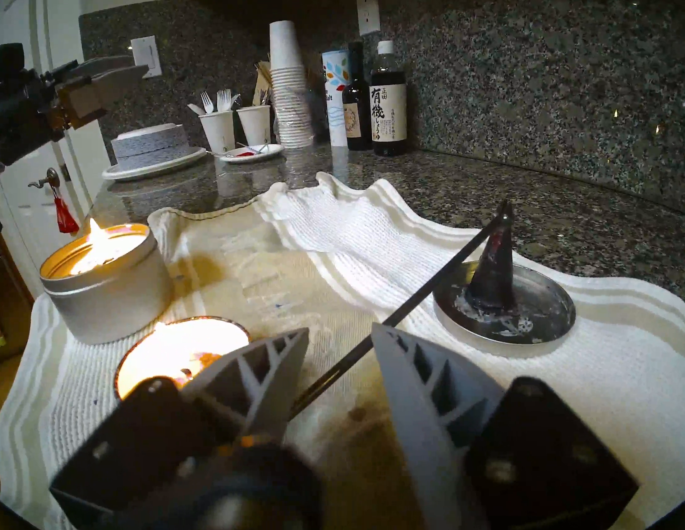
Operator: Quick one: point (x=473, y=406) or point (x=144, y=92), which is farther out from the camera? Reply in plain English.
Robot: Farther: point (x=144, y=92)
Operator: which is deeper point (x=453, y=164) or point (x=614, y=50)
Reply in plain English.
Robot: The more distant is point (x=453, y=164).
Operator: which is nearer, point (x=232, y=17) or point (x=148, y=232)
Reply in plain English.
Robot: The closer one is point (x=148, y=232).
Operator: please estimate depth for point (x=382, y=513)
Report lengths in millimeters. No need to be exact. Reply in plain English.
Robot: 93 millimeters, roughly.
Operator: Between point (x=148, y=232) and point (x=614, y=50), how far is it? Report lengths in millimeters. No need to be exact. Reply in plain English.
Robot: I'd say 523 millimeters.
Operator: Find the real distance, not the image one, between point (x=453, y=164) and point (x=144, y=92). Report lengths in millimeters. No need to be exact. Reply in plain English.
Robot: Roughly 851 millimeters.
